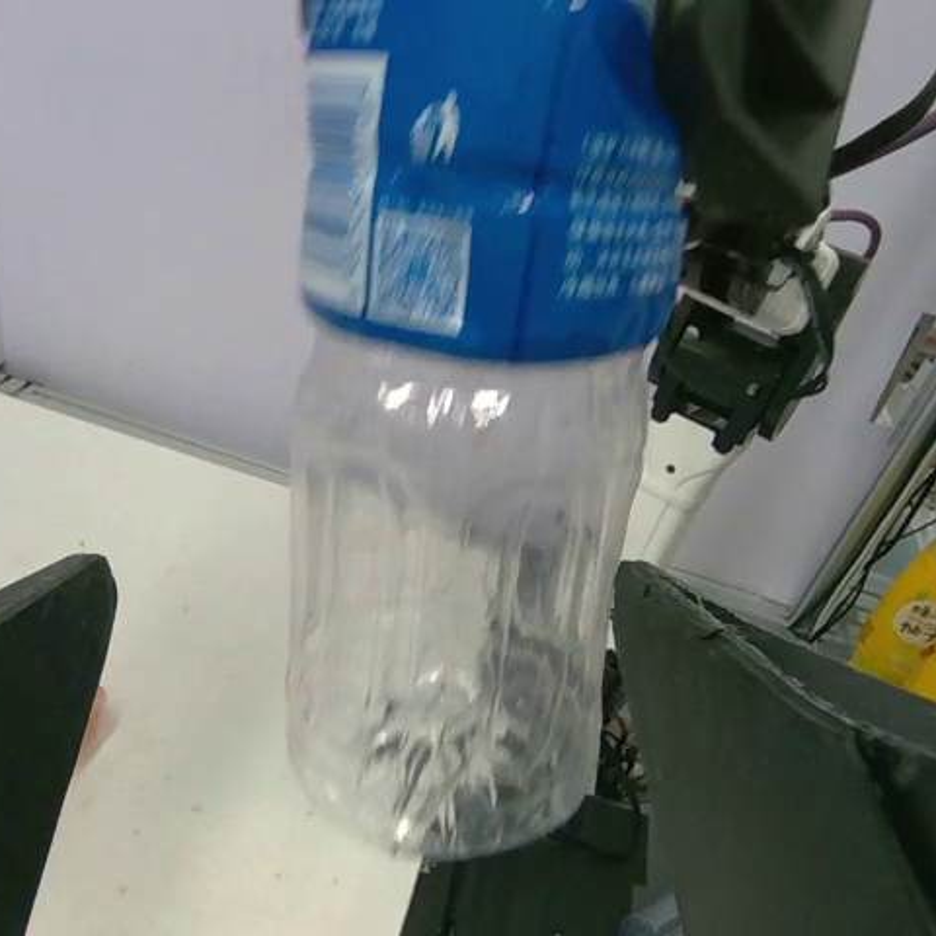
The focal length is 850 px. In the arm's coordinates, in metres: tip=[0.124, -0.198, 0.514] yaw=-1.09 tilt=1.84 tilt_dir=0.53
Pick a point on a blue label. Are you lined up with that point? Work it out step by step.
Blue label: at (494, 223)
Going straight down, the gripper lands at: (360, 574)
Error right in the picture ~ 0.006 m
Error up in the picture ~ -0.008 m (measured in the arm's xy plane; from this camera angle, the point appears above the landing spot)
Picture right, in the arm's axes = (cos(yaw), sin(yaw)) = (cos(-1.09), sin(-1.09)) = (0.462, -0.887)
Picture up, in the arm's axes = (-sin(yaw), cos(yaw)) = (0.887, 0.462)
Move = error right * picture right + error up * picture up = 0.006 * (0.462, -0.887) + (-0.008) * (0.887, 0.462) = (-0.004, -0.009) m
Target = tip + move = (0.124, -0.198) + (-0.004, -0.009) = (0.120, -0.207) m
Distance to move = sqrt((-0.004)**2 + (-0.009)**2) = 0.010 m
Lined up (within 0.02 m)? 0.010 < 0.02, so yes
